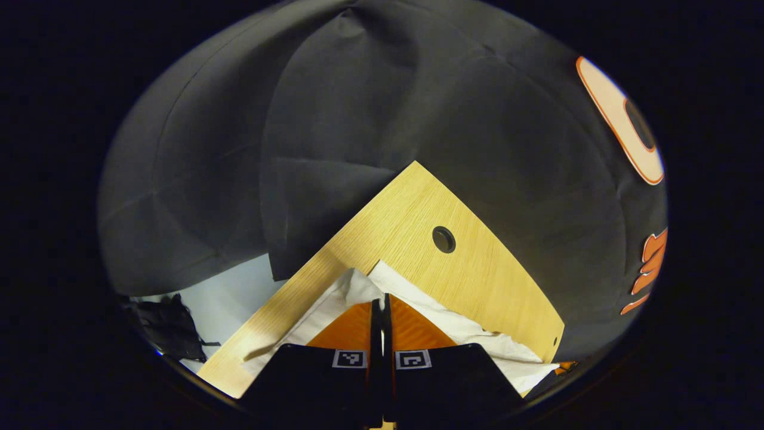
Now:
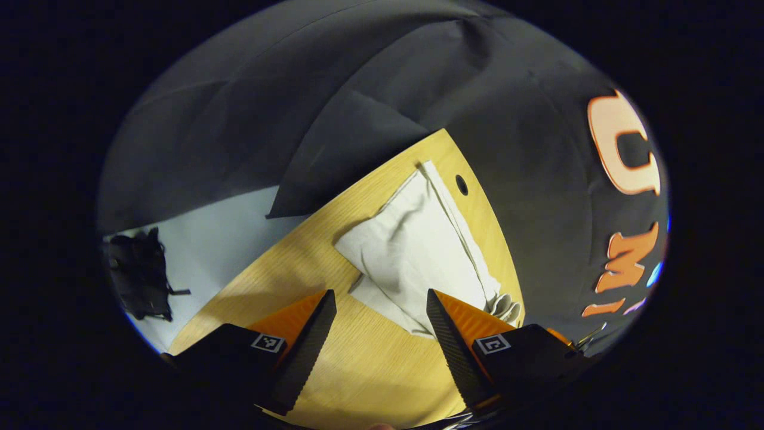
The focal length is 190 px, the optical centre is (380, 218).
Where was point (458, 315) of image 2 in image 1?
on the gripper
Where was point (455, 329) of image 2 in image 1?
on the gripper
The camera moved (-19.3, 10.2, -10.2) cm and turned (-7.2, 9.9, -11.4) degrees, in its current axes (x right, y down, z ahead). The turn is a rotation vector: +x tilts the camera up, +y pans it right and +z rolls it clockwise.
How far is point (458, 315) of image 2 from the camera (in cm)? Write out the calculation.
Same point in image 1: it moves with the camera, so can't triangulate
Depth ≈ 10.0 cm
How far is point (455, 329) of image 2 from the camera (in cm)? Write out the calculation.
Same point in image 1: it moves with the camera, so can't triangulate
Depth ≈ 8.4 cm
